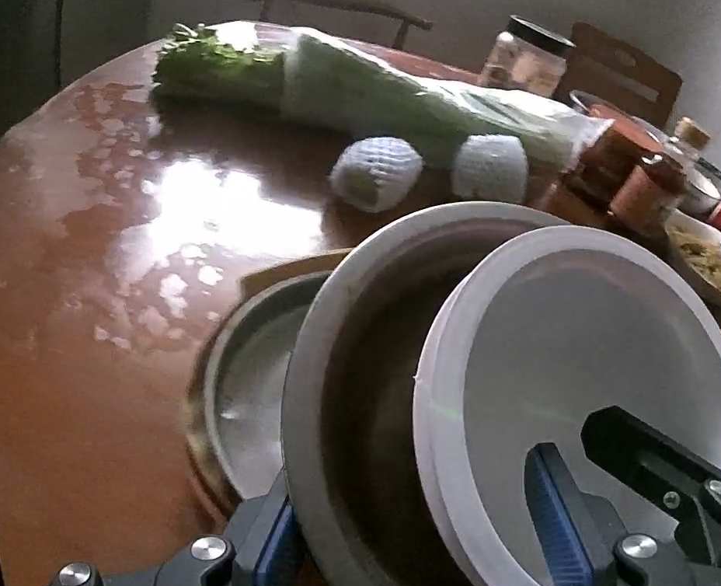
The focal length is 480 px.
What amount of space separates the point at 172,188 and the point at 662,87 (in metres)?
1.425

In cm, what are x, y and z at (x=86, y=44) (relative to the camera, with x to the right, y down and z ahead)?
(-57.9, -51.3, 76.8)

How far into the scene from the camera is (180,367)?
227 millimetres

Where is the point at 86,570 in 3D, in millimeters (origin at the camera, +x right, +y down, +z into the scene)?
(-54, 50, 68)

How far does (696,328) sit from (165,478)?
21.4cm

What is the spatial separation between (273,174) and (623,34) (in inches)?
56.87

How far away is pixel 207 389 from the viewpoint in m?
0.173

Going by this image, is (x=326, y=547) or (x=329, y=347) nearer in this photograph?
(x=326, y=547)

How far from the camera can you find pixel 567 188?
0.497 meters

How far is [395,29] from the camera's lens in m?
1.187

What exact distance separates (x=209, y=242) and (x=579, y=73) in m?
1.236

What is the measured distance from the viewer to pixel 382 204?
1.109 ft

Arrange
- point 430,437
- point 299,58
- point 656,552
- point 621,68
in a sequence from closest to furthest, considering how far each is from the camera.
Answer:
1. point 656,552
2. point 430,437
3. point 299,58
4. point 621,68

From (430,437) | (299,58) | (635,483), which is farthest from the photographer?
(299,58)

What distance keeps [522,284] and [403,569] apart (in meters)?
0.080

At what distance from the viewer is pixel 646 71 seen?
1.119 m

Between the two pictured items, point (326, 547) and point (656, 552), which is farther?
point (326, 547)

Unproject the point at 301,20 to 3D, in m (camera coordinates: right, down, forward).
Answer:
(-0.184, -0.740, 1.145)

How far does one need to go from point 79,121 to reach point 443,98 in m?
0.318

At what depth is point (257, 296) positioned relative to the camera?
0.677 feet

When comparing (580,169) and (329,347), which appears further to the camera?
(580,169)

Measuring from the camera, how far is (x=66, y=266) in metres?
0.248

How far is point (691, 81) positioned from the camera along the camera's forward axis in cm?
107.8
